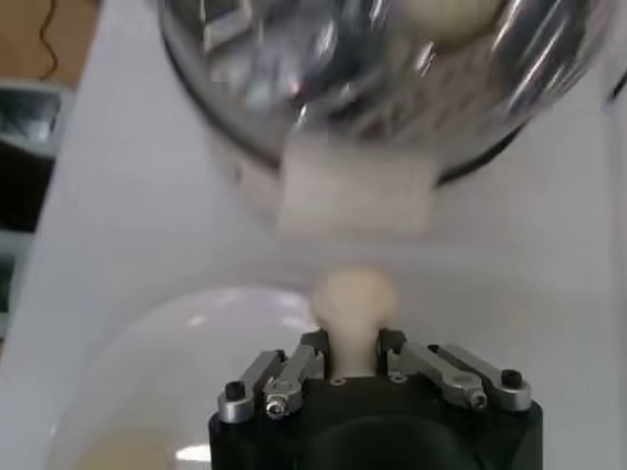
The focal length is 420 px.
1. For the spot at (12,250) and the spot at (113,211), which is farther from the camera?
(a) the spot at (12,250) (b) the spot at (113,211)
(a)
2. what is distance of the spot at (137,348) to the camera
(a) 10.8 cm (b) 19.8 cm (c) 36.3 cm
(c)
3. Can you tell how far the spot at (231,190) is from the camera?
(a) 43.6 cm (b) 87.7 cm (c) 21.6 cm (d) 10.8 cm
(a)
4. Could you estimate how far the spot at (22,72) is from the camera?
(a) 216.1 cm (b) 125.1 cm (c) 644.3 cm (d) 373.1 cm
(b)
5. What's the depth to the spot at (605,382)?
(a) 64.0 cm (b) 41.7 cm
(b)
